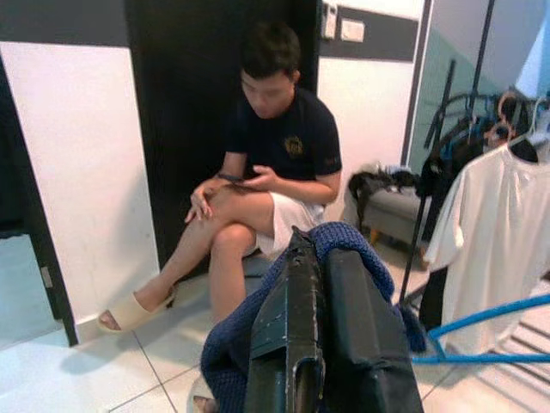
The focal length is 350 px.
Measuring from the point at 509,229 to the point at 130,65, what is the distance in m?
1.187

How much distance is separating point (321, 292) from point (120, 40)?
1.178 m

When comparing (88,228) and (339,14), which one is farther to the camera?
(339,14)

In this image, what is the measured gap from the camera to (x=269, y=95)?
0.988m

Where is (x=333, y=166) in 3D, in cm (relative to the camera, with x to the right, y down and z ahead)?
(17.8, -12.4, 111.4)

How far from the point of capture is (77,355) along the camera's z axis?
3.717 ft

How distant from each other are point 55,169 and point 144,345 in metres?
0.640

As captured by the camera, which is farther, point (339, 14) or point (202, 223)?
point (339, 14)

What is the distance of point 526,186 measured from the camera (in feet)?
3.022

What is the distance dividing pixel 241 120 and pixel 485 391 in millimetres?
1115

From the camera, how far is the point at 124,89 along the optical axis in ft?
3.518

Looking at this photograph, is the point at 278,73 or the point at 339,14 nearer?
the point at 278,73

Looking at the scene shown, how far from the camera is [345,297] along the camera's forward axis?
73 millimetres

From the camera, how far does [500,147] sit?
869 millimetres

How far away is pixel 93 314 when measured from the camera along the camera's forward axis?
1203mm

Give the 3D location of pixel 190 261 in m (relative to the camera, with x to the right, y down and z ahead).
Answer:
(-0.258, 0.163, 1.035)

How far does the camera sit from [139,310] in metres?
1.050

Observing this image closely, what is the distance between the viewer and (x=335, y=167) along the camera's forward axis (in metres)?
1.116

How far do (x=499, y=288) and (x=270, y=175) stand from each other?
28.36 inches

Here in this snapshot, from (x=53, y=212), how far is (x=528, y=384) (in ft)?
5.000

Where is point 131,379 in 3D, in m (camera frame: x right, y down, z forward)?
(-0.444, 0.527, 1.055)
